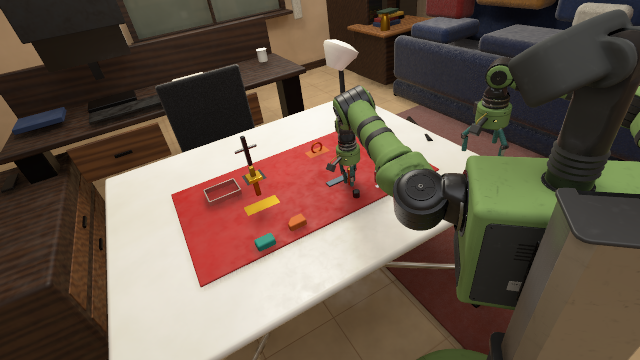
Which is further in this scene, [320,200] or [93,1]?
[93,1]

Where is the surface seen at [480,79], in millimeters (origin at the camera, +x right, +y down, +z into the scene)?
(1259, -788, 2595)

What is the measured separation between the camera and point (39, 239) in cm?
148.3

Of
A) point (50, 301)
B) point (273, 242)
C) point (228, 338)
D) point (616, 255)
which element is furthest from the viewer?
point (50, 301)

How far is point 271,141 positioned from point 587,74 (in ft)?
4.41

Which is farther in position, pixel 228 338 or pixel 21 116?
pixel 21 116

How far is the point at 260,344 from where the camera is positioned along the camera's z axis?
1.29m

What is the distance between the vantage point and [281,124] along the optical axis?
1.74 metres

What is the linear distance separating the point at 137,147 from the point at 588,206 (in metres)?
2.19

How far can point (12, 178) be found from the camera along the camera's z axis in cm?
190.8

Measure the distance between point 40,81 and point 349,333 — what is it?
95.14 inches

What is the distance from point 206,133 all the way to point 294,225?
121.8 cm

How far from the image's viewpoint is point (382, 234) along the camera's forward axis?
1027 mm

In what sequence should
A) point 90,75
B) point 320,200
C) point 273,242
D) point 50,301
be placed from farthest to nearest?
point 90,75, point 50,301, point 320,200, point 273,242

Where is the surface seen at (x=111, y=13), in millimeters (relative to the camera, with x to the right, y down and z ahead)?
(-1183, -944, 1877)

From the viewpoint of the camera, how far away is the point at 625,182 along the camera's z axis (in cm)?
49.0

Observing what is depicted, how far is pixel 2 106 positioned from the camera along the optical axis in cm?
327.9

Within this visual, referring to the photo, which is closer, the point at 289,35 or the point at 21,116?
the point at 21,116

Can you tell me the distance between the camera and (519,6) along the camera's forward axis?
2590mm

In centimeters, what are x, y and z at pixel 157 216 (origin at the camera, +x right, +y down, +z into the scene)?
(-60.8, 13.7, 123.7)

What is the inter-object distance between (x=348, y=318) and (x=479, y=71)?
2.12m

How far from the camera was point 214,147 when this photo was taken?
162.6 centimetres

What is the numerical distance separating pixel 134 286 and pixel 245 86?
153.7 centimetres
